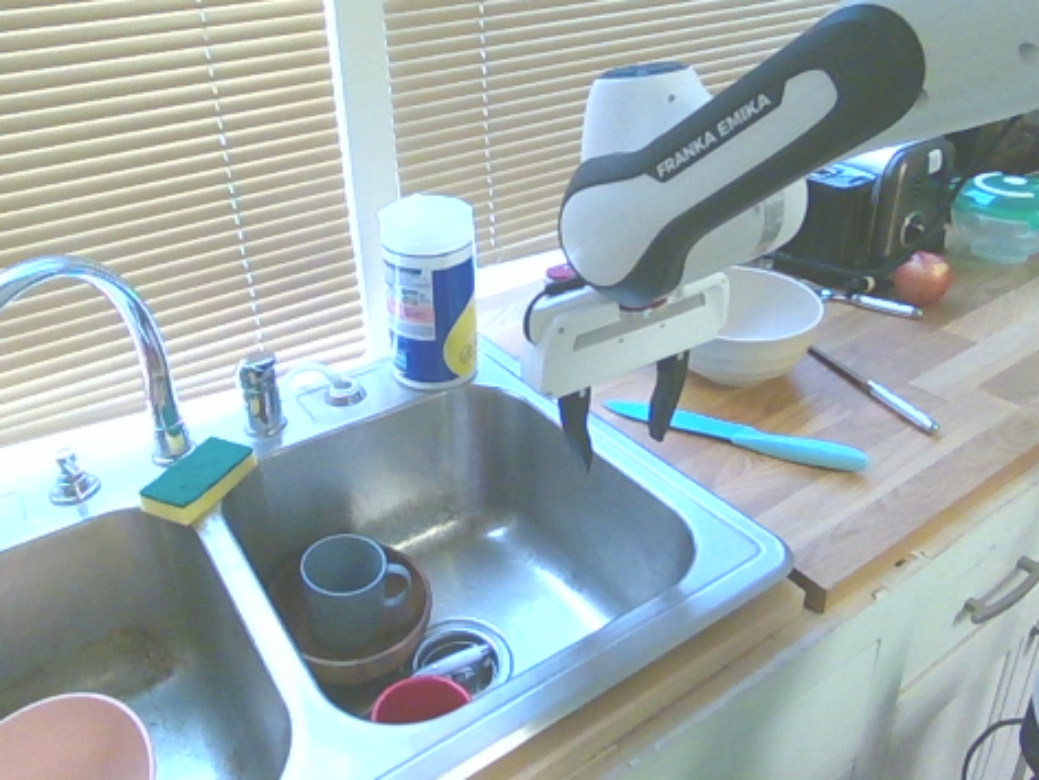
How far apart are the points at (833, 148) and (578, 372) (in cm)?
32.5
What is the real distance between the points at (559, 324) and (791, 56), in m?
0.300
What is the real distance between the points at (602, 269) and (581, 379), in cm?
18.7
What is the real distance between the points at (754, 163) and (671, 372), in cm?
34.8
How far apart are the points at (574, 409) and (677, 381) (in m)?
0.111
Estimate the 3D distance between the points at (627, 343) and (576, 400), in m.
0.064
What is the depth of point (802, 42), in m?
0.430
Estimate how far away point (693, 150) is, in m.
0.484
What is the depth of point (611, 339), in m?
0.712
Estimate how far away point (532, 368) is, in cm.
69.7
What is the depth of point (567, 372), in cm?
70.0
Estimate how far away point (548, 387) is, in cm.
69.6
